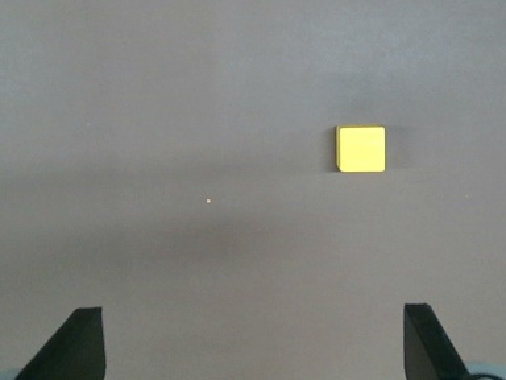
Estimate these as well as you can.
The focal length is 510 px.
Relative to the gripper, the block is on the right.
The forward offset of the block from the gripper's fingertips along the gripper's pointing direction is 39.8 cm.
